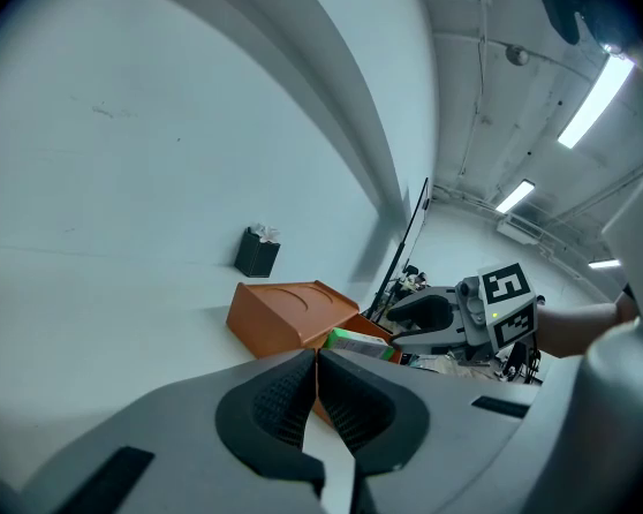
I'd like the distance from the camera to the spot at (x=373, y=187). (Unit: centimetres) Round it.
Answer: That's 136 centimetres.
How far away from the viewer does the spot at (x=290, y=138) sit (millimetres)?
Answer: About 579 millimetres.
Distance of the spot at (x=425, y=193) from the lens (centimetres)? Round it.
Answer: Approximately 155 centimetres.
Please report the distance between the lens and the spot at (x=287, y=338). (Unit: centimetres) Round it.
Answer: I'd say 23 centimetres.
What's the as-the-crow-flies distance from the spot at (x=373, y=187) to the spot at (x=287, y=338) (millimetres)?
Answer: The distance is about 1411 millimetres.
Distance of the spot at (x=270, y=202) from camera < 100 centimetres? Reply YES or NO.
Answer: YES.
